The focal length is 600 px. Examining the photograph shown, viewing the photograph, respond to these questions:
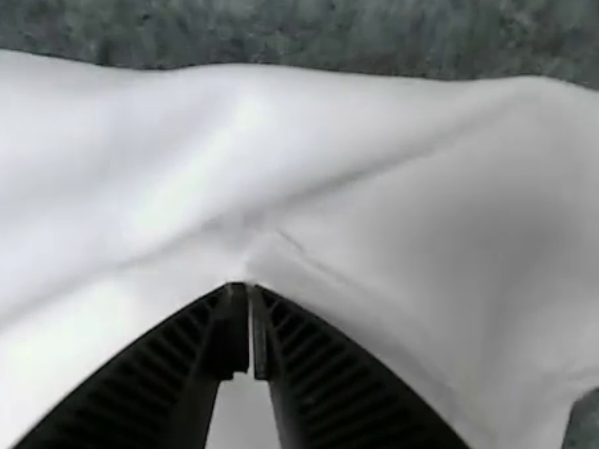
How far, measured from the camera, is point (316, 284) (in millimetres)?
128

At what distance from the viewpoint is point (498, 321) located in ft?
0.43

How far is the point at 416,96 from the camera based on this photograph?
0.11 m

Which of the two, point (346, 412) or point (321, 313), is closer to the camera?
point (346, 412)

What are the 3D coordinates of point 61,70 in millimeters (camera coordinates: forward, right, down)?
(118, -48, -31)

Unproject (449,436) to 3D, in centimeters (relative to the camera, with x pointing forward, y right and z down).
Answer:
(8.8, 2.1, 3.0)

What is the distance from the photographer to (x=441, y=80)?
0.12 m

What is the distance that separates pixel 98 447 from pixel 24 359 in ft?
0.22

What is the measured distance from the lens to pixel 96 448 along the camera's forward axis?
84mm

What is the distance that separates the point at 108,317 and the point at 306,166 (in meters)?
0.06

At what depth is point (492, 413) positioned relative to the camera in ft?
0.45

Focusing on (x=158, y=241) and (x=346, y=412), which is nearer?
(x=346, y=412)

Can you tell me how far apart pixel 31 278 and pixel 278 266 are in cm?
5.5

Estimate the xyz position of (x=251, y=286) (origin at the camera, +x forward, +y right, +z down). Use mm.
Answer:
(127, -10, 13)

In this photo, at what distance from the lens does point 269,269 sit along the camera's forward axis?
127 mm

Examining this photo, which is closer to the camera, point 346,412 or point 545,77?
point 346,412

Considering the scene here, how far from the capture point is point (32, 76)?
0.12 m

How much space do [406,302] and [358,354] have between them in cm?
2.6

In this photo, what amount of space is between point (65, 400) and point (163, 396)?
0.01m

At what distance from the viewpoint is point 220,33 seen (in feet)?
0.39
